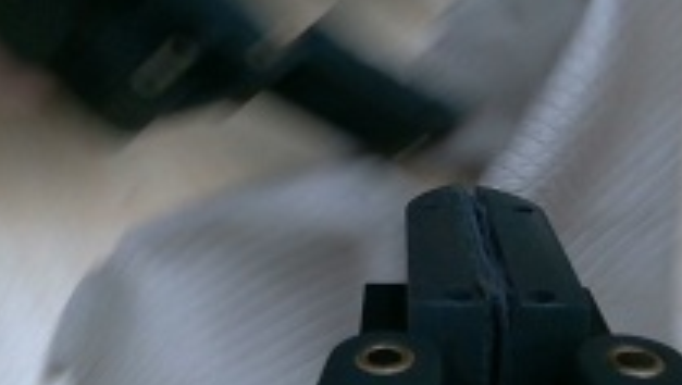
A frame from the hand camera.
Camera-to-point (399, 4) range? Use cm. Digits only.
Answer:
19.6
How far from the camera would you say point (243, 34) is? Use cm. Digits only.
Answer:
13.3
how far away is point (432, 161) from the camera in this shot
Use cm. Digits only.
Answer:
16.0
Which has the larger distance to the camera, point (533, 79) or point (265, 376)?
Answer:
point (533, 79)
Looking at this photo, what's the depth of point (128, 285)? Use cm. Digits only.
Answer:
14.1
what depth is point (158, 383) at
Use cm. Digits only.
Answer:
12.6
